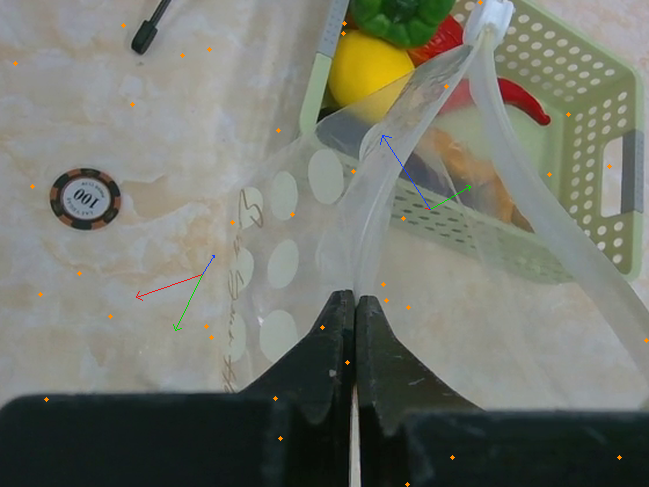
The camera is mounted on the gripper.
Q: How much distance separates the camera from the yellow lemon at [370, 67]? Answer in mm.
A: 357
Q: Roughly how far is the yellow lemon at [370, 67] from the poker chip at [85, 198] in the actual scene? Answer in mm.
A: 210
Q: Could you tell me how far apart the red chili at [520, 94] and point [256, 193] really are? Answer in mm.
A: 280
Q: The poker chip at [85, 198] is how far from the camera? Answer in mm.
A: 321
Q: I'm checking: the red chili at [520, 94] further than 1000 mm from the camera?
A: no
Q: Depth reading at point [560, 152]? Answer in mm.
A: 493
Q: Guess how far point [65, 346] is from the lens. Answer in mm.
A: 300
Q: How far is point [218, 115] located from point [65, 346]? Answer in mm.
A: 183
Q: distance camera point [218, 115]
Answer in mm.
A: 368
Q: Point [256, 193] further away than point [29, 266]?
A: yes
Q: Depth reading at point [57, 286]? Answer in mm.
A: 305
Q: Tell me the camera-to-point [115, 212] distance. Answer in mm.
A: 327
